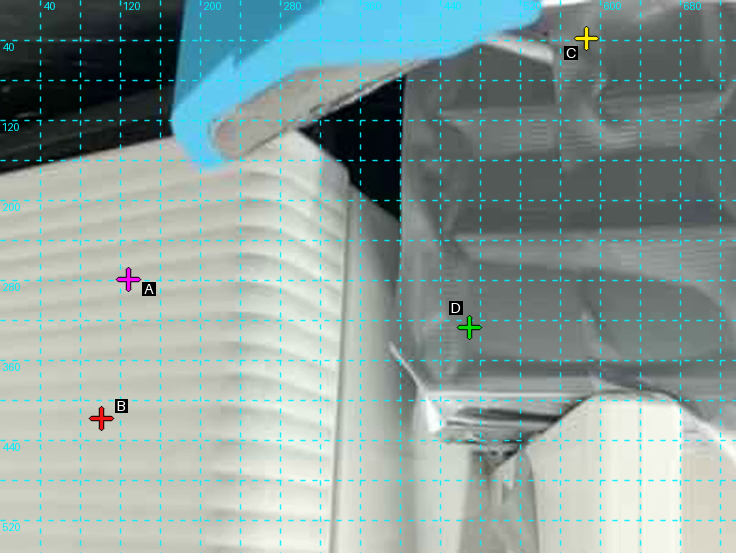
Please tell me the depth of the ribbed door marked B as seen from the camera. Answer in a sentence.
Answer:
The camera's distance to the ribbed door marked B comes out to 198 mm.
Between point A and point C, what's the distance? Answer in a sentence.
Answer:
The Euclidean distance from point A to point C measures 139 mm.
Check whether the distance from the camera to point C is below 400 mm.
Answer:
Yes.
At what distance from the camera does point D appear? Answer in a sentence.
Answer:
The z-distance from the camera to point D is 197 mm.
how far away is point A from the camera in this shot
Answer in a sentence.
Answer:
The range from the camera to point A is 210 mm.
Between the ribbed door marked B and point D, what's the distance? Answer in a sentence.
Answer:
A string stretched from the ribbed door marked B to point D would measure 93 mm.
